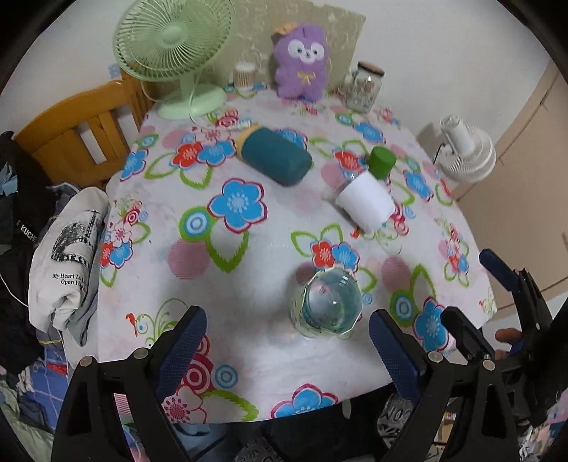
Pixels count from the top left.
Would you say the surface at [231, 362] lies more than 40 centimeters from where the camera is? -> no
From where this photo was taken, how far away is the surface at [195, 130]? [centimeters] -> It's about 36.9 centimeters away.
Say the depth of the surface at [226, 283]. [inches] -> Approximately 10.1 inches.
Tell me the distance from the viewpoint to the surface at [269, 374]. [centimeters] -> That's 21.7 centimeters.
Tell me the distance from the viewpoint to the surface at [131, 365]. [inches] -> The depth is 2.4 inches.
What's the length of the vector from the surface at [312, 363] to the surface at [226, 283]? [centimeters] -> Roughly 14.1 centimeters.
